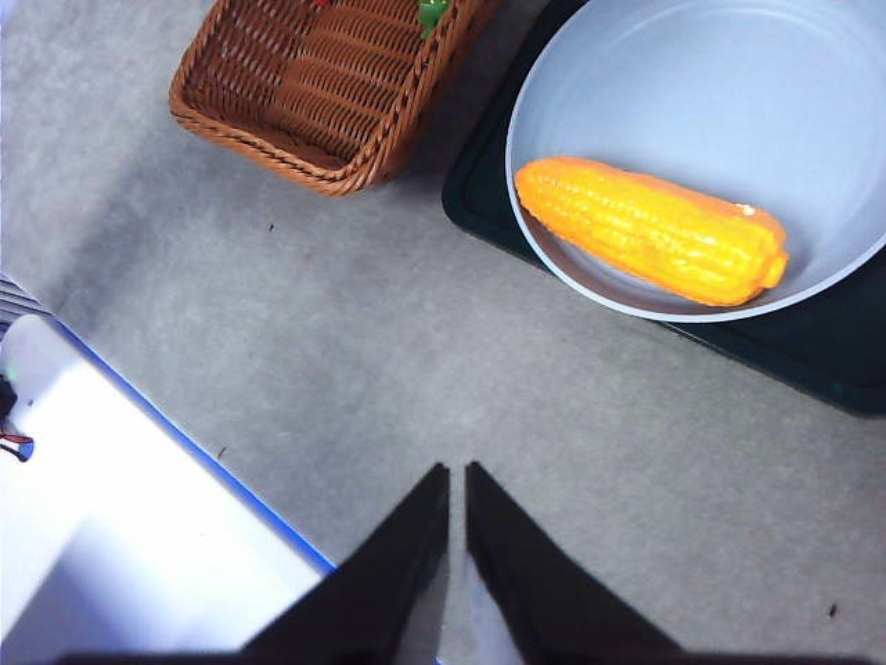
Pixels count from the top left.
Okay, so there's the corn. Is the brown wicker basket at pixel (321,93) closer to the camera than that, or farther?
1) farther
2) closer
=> 1
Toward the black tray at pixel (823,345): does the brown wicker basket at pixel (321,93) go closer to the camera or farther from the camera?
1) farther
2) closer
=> 2
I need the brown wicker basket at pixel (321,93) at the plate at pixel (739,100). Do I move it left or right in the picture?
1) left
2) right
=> 2
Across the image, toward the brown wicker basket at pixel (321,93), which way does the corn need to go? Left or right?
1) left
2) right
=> 1
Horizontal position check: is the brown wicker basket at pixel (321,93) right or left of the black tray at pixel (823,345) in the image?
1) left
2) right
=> 1
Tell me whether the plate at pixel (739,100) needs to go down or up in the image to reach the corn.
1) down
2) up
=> 1
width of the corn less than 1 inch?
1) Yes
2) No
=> 2
